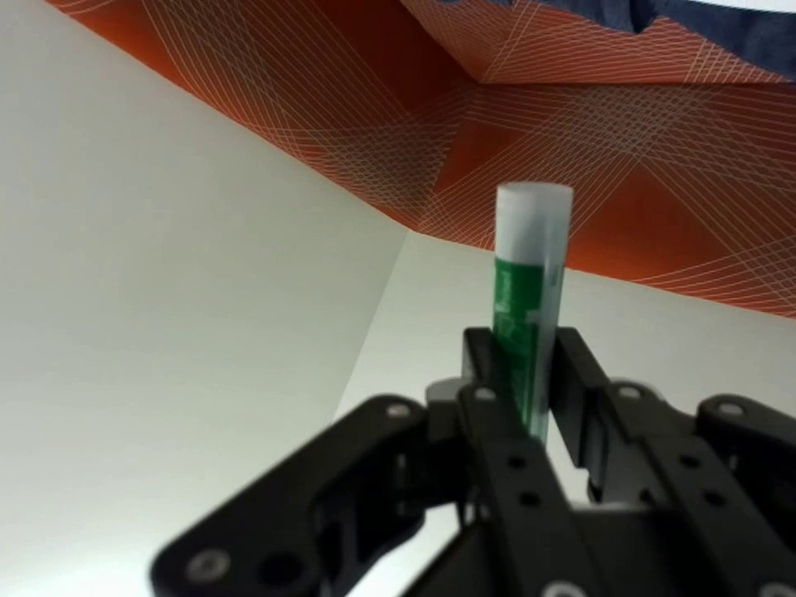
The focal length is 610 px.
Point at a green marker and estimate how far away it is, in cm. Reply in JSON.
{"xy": [521, 298], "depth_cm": 15.0}
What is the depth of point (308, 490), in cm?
9.6
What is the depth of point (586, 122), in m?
1.156
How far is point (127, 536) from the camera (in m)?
1.289
